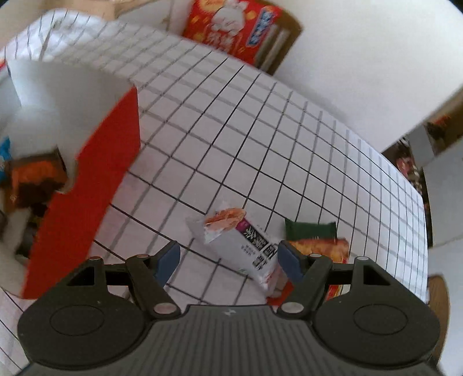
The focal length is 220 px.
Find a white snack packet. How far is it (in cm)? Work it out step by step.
Location: (229, 231)
Edge pixels: (226, 260), (255, 224)
Apparent size = sqrt((255 - 226)^2 + (260 - 224)^2) = 46 px
Physical size: about 4.8 cm
Depth = focal length * physical size / apparent size = 220 * 4.8 / 46 = 23.0 cm
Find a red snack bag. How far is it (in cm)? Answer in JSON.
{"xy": [233, 26], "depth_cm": 67.3}
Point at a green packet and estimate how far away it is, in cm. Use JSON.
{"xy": [296, 230], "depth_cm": 27.1}
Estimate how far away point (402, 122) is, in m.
0.85
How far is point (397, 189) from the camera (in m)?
0.40
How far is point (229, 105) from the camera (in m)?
0.33
